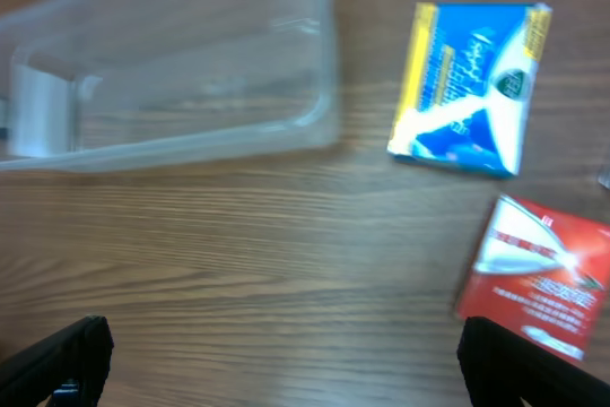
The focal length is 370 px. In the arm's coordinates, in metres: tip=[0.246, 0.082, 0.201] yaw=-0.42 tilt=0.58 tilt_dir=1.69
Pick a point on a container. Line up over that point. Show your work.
Container: at (144, 83)
Going straight down, the gripper lands at: (366, 261)
Gap right in the picture ≈ -0.227 m
Gap up in the picture ≈ 0.177 m
Picture right, in the arm's axes = (cos(yaw), sin(yaw)) = (cos(-0.42), sin(-0.42)) = (0.913, -0.408)
Picture up, in the arm's axes = (-sin(yaw), cos(yaw)) = (0.408, 0.913)
Move = gap right * picture right + gap up * picture up = -0.227 * (0.913, -0.408) + 0.177 * (0.408, 0.913) = (-0.135, 0.254) m
Goal = tip + move = (0.246, 0.082) + (-0.135, 0.254) = (0.111, 0.336) m
Length of the move = sqrt((-0.135)^2 + 0.254^2) = 0.288 m
Lined up to begin with (within 0.02 m)? 0.288 >= 0.02, so no
